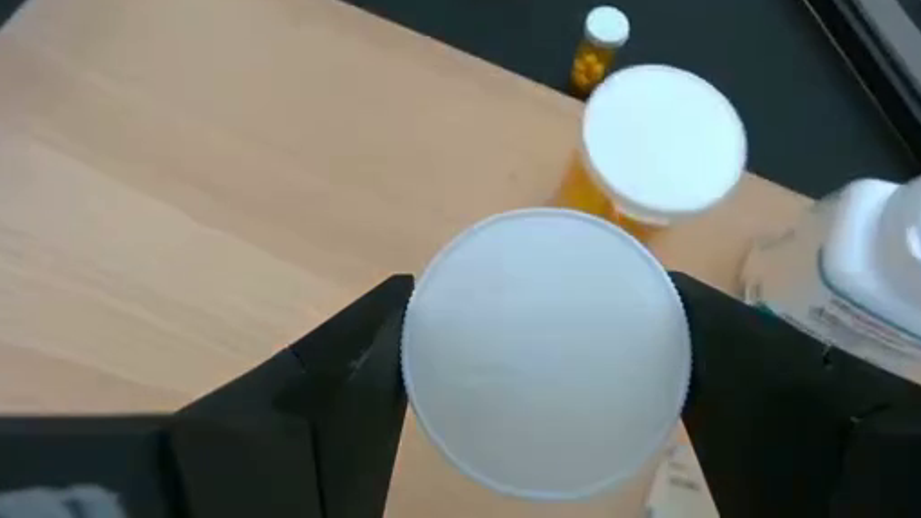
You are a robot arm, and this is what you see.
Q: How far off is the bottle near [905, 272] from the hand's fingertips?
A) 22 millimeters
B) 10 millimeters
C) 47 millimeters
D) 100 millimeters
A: D)
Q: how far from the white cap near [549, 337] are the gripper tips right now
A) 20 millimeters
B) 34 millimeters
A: A)
